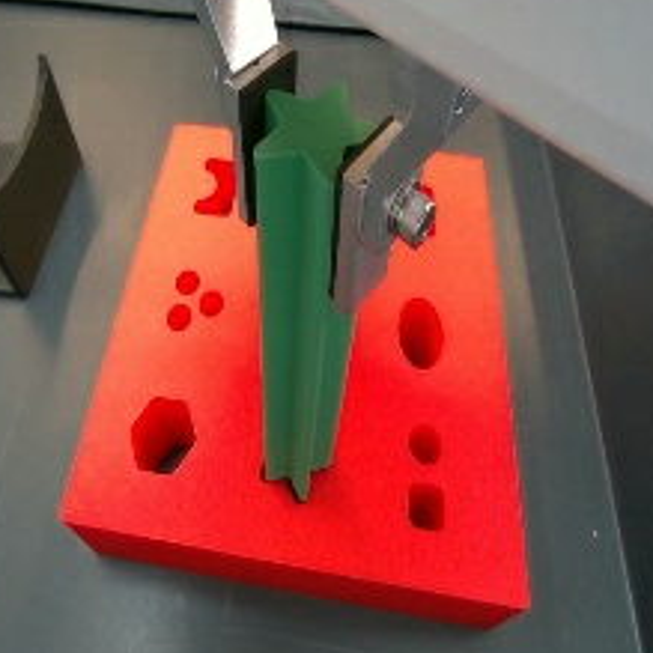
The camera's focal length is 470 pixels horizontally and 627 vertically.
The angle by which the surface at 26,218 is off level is 89°.
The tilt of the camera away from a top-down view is 34°.
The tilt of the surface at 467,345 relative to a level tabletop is 1°.
